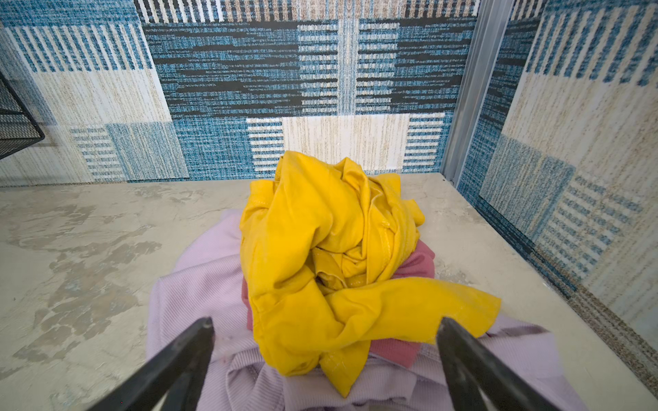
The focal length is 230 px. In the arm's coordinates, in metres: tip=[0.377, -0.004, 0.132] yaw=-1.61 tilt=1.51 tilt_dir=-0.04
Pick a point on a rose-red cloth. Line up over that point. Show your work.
Rose-red cloth: pixel (398, 351)
Going straight down, the gripper lands: below the image
Error right in the image ≈ 0.054 m
Error up in the image ≈ 0.038 m
Image right, in the arm's axes = (cos(yaw), sin(yaw)) = (cos(-1.61), sin(-1.61)) = (-0.039, -0.999)
Image up, in the arm's axes = (-sin(yaw), cos(yaw)) = (0.999, -0.039)
Move = error right × image right + error up × image up = 0.054 × (-0.039, -0.999) + 0.038 × (0.999, -0.039) = (0.036, -0.055) m
Goal = tip + move = (0.377, -0.004) + (0.036, -0.055) = (0.413, -0.059) m
Length of the move = √(0.036² + (-0.055)²) = 0.066 m
Lined up before the move (within 0.02 m)? 0.066 ≥ 0.02, so no
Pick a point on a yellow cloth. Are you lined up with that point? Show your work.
Yellow cloth: pixel (327, 224)
Going straight down, the gripper lands: below the image
Error right in the image ≈ 0.004 m
Error up in the image ≈ 0.083 m
Image right, in the arm's axes = (cos(yaw), sin(yaw)) = (cos(-1.61), sin(-1.61)) = (-0.039, -0.999)
Image up, in the arm's axes = (-sin(yaw), cos(yaw)) = (0.999, -0.039)
Move = error right × image right + error up × image up = 0.004 × (-0.039, -0.999) + 0.083 × (0.999, -0.039) = (0.083, -0.007) m
Goal = tip + move = (0.377, -0.004) + (0.083, -0.007) = (0.460, -0.011) m
Length of the move = √(0.083² + (-0.007)²) = 0.083 m
Lined up (within 0.02 m)? 0.083 ≥ 0.02, so no
